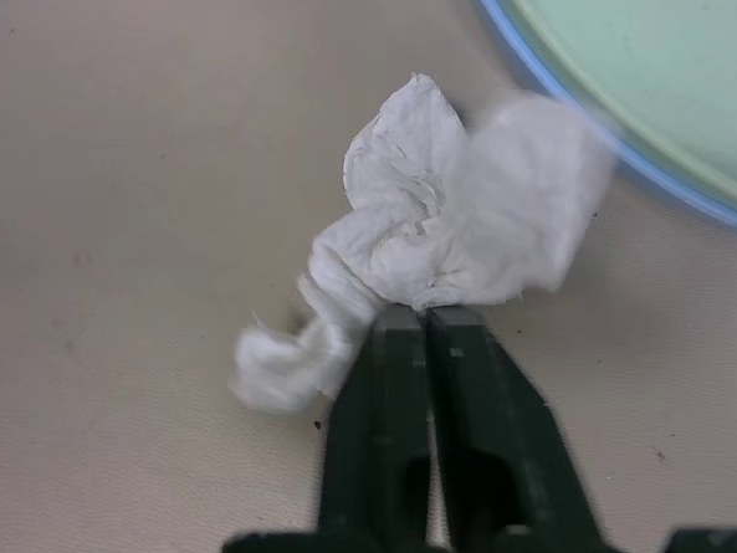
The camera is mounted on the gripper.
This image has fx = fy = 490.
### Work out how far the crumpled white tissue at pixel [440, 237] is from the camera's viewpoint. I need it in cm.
10 centimeters

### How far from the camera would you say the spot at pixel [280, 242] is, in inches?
5 inches

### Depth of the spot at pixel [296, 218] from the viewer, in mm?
119 millimeters

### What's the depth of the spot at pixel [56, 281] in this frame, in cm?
11 centimeters

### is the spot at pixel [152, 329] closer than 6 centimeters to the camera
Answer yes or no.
no

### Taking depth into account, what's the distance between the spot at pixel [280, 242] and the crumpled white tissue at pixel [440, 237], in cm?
4 centimeters

